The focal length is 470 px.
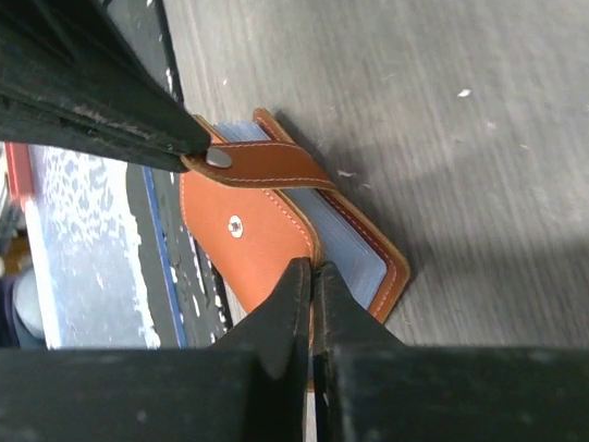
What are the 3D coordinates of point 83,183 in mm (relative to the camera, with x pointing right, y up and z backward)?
(-201, 36, -461)

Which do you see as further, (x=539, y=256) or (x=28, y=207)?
(x=28, y=207)

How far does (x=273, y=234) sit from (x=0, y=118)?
0.084m

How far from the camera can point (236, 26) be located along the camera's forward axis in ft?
0.754

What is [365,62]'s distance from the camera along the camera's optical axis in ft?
0.545

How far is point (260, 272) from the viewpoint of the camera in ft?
0.564

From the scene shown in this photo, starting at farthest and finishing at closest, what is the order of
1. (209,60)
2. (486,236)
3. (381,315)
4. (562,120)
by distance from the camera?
(209,60) → (381,315) → (486,236) → (562,120)

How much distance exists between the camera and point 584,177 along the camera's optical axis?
0.113 m

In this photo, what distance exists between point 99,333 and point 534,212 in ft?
1.486

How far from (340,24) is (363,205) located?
6.8 centimetres

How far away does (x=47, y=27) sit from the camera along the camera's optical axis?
125 mm

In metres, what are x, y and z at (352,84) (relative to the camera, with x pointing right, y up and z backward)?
(0.022, 0.051, -0.173)

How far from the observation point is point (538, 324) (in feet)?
0.416

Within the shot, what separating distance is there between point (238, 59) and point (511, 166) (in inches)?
5.89

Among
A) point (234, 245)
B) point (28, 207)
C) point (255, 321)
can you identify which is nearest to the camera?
point (255, 321)

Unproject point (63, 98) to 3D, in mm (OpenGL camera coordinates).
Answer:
(-56, 30, -118)

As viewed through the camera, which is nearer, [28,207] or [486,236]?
[486,236]

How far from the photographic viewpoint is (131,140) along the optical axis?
5.20 inches

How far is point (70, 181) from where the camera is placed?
0.500 metres

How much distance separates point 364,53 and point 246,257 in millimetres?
86

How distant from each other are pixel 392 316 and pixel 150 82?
0.112 m

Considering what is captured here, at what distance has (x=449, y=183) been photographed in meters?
0.144
